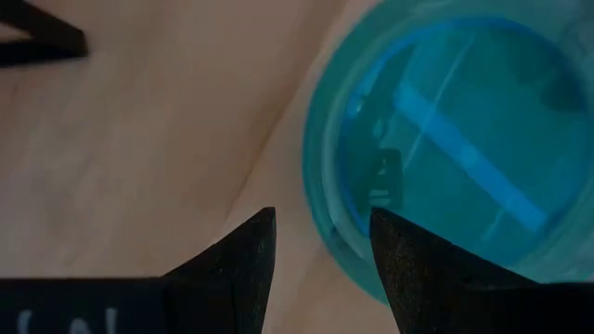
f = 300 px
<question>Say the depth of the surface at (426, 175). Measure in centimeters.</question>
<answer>14.3 centimeters.</answer>
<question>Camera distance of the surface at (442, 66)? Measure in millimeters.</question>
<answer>136 millimeters.</answer>
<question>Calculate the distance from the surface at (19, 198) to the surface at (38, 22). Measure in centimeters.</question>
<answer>7.8 centimeters.</answer>
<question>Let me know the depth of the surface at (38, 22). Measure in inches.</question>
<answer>4.4 inches.</answer>
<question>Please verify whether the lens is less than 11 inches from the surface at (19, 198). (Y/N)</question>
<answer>Y.</answer>
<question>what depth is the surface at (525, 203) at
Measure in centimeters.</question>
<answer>14.8 centimeters.</answer>
